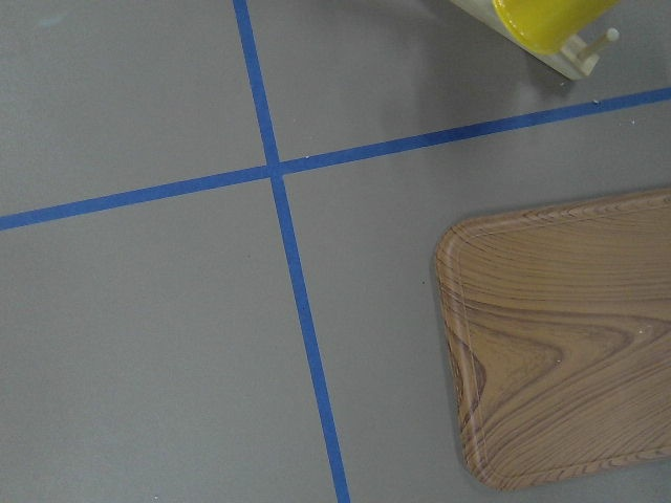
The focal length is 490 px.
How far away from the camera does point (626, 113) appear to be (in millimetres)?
398

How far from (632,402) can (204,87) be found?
42.1 cm

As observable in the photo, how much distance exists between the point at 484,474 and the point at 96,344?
32.1cm

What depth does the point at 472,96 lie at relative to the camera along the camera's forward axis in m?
0.390

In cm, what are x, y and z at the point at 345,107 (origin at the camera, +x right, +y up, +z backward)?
(0.8, 11.5, -38.3)

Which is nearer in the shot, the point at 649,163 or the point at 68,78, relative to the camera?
the point at 68,78

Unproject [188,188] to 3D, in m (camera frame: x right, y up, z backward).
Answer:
(-0.114, 0.051, -0.377)

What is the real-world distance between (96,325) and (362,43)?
0.990 feet

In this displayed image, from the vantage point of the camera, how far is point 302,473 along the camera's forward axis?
1.275ft

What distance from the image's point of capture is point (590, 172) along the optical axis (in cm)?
39.7

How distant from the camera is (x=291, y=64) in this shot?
380 millimetres

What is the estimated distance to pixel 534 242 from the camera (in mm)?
381

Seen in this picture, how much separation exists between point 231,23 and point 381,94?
0.421 ft

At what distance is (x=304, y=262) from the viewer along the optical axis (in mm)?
385

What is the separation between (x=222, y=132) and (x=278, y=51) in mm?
77

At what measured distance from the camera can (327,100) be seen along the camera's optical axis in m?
0.382

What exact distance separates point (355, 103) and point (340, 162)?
0.049 meters

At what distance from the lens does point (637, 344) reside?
0.388 m

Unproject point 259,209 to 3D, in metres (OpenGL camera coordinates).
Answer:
(-0.060, 0.035, -0.381)
